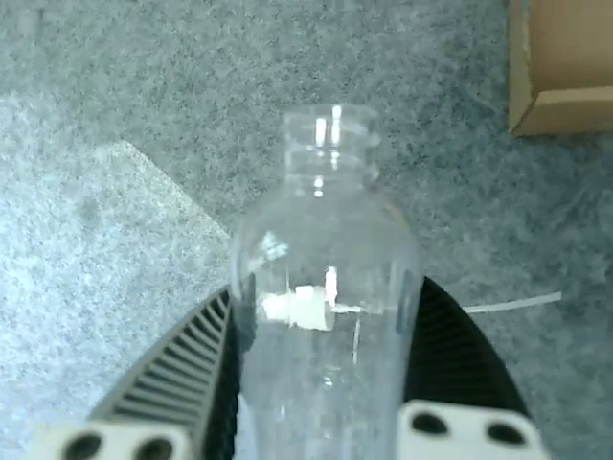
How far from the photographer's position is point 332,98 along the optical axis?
241 mm

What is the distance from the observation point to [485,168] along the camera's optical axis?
217 mm

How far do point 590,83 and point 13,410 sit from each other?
1.289 ft

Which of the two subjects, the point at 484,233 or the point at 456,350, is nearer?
the point at 456,350

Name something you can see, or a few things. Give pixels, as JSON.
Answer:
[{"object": "clear bottle", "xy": [326, 241]}]

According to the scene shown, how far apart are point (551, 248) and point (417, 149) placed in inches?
3.17

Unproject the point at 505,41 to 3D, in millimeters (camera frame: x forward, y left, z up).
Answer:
(218, -101, 96)

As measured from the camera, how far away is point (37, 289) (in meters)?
0.29

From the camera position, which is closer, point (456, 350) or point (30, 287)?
point (456, 350)

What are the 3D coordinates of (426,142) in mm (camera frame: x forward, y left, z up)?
(225, -63, 47)

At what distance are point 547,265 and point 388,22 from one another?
5.91 inches

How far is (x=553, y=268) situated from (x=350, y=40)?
0.520 ft

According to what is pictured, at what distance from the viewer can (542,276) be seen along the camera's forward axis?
210 mm

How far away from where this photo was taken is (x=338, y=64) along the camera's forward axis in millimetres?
241

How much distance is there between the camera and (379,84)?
23.4cm

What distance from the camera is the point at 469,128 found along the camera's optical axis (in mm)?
220

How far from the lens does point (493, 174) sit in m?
0.22

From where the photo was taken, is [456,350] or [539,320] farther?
[539,320]
